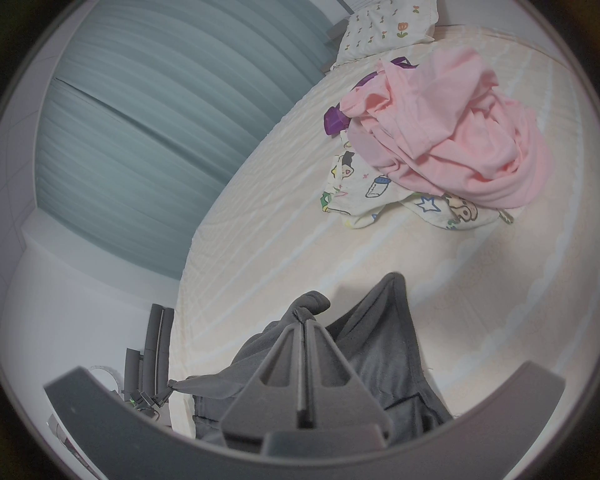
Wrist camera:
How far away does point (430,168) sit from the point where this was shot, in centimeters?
Approximately 11 centimeters
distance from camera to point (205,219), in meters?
Approximately 1.17 meters
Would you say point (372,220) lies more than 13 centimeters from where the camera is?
Yep
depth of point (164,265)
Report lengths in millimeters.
Approximately 1810 millimeters
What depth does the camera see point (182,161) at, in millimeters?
Approximately 1115 millimeters
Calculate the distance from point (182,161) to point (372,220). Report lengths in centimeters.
Approximately 157 centimeters
